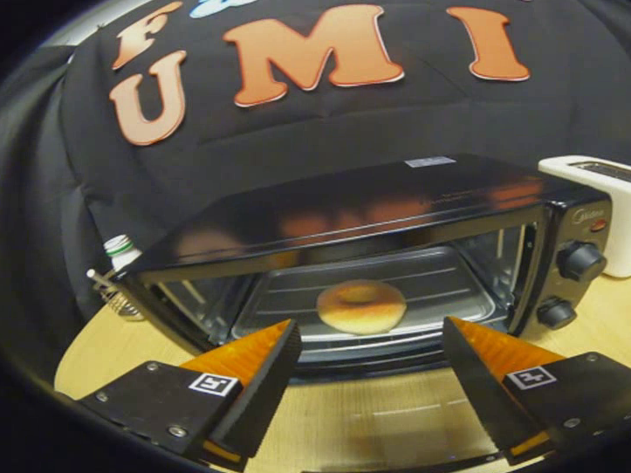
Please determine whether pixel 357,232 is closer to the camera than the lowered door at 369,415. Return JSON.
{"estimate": true}

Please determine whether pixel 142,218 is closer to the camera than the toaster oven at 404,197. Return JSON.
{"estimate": false}

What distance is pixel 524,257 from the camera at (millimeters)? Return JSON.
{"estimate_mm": 168}

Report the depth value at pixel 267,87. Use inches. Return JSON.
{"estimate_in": 21.9}

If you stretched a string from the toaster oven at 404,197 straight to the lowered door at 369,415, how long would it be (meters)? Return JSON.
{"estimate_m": 0.225}

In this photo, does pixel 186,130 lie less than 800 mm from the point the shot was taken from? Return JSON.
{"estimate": true}

